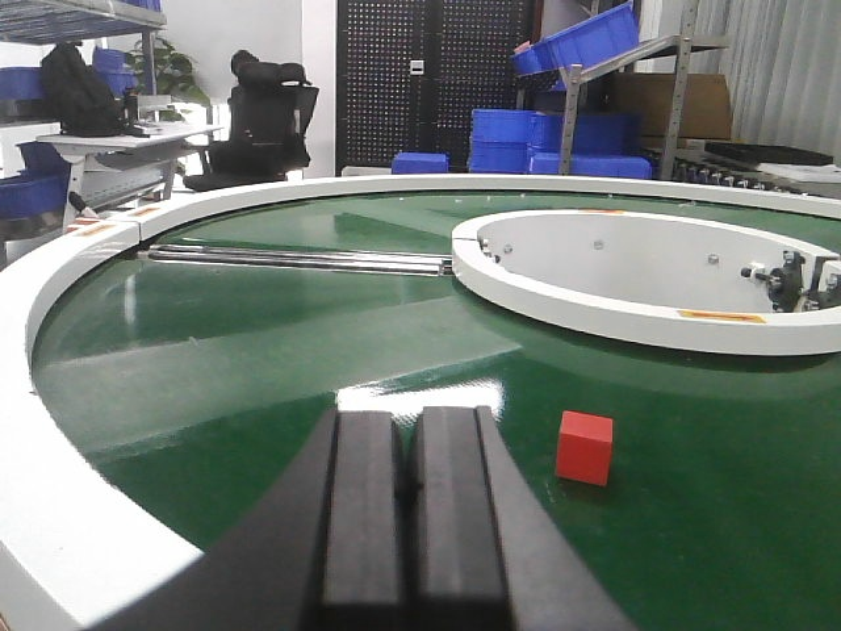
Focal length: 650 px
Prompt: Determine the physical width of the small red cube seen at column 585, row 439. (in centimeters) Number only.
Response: 3.4

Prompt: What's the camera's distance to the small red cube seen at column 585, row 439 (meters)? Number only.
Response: 0.440

